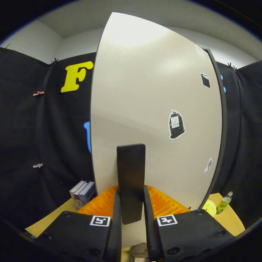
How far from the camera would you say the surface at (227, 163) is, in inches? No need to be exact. Depth: 31 in.
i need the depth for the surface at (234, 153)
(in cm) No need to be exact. Estimated at 78 cm.
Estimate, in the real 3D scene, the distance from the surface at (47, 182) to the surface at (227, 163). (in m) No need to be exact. My estimate is 1.65 m.
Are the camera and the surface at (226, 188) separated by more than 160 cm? nope
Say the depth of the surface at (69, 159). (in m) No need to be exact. About 0.80 m.
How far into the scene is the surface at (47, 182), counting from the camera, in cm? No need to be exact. Maybe 78 cm.
